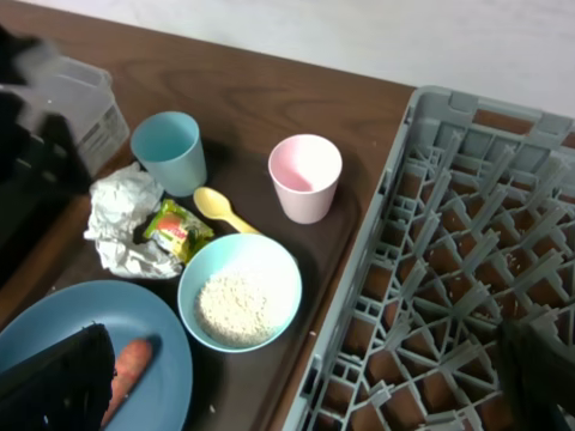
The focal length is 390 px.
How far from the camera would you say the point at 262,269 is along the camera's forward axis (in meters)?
0.421

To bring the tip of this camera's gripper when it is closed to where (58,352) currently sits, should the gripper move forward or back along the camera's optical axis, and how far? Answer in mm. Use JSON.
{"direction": "back", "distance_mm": 17}

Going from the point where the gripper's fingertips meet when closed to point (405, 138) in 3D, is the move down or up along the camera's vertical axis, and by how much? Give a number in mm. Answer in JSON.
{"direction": "up", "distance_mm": 117}

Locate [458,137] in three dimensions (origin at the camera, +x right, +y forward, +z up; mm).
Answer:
(186, 417, 85)

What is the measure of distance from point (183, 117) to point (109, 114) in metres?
0.122

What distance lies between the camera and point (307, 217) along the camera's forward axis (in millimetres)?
443

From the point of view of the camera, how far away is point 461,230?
1.429ft

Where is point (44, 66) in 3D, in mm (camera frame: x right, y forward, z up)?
(-197, 317, 121)

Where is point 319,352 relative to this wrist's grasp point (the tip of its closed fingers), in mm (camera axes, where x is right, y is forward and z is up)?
(22, 201, -70)

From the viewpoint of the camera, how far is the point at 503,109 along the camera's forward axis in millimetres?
405

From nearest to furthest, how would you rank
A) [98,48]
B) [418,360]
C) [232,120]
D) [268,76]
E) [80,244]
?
[418,360] → [80,244] → [232,120] → [268,76] → [98,48]

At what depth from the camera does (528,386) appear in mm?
82

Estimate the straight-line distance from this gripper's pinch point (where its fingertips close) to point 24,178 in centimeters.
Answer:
27.2

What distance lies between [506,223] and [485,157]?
0.301 ft

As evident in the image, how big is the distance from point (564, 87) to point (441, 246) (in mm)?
278

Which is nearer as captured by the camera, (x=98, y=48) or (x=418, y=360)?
(x=418, y=360)

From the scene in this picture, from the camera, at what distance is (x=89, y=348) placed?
87mm

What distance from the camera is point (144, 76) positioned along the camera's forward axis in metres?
0.628

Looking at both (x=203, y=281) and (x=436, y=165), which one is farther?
(x=436, y=165)

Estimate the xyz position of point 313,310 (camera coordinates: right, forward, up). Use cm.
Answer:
(2.7, 40.9, -10.0)

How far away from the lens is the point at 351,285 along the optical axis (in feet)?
1.102

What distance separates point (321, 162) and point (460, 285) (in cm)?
19.8

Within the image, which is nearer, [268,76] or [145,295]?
[145,295]

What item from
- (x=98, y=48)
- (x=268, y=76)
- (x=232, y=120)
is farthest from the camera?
(x=98, y=48)

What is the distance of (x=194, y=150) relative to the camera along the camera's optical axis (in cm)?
43.1

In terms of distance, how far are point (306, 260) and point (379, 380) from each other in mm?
144

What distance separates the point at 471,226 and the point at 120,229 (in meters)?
0.396
